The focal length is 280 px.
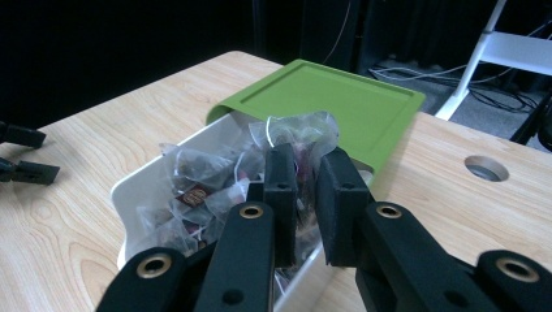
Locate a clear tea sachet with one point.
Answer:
[306,133]

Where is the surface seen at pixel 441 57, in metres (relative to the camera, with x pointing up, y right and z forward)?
(0.655, 1.111, 1.877)

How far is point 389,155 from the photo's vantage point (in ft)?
0.623

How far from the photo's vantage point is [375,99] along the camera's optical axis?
252 mm

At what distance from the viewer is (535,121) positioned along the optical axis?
0.763 meters

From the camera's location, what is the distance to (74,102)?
0.852 meters

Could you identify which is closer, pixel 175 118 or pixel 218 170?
pixel 218 170

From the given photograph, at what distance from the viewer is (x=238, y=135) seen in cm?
26.5

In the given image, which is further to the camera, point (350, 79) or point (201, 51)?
point (201, 51)

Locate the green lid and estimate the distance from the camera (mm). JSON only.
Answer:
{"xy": [339, 98], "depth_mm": 256}

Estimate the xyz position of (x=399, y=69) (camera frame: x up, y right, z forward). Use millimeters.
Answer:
(606, 867, 1979)

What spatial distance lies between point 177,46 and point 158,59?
0.107 m

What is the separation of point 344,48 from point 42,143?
1.442m

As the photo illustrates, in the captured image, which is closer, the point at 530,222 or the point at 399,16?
the point at 530,222

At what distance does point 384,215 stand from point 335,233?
0.051ft

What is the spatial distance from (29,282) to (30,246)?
0.142 ft

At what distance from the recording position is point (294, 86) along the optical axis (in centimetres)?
27.3

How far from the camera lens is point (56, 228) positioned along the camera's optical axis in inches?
11.72

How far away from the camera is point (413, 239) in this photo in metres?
0.061
